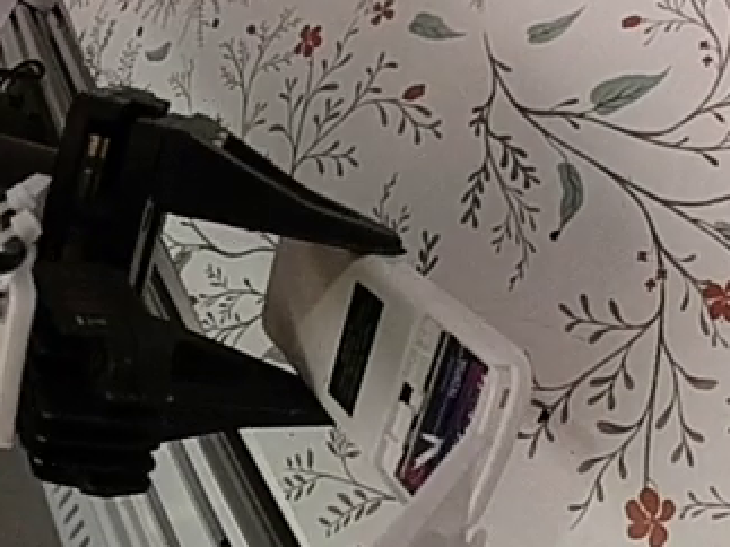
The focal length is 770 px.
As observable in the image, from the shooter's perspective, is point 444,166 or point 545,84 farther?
point 444,166

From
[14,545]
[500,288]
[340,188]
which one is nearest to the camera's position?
[500,288]

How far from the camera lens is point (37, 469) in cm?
13.3

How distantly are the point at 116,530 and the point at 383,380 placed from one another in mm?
236

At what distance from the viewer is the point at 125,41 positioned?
19.75 inches

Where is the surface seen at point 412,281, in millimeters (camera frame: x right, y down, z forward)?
(13, 2, 215)

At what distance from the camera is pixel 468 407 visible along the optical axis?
0.610 ft

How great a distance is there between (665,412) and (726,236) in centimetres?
6.1

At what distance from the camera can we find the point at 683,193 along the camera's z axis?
24.8 cm

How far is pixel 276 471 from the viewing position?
32.4cm

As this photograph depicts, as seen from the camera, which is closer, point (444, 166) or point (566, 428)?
point (566, 428)

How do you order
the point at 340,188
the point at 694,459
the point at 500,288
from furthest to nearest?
1. the point at 340,188
2. the point at 500,288
3. the point at 694,459

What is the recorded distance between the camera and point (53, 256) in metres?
0.198

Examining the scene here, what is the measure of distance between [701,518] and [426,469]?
9.5 centimetres

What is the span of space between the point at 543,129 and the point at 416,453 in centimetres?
14.6

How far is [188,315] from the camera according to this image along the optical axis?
385 mm

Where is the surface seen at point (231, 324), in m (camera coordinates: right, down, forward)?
(-0.063, 0.024, 0.363)

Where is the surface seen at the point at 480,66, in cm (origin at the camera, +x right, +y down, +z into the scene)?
(4.8, -8.7, 31.4)

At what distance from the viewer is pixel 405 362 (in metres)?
0.206

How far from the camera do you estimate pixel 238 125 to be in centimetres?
39.8

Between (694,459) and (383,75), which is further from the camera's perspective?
(383,75)

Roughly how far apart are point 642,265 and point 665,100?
0.062m

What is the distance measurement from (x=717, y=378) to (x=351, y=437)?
0.116 m
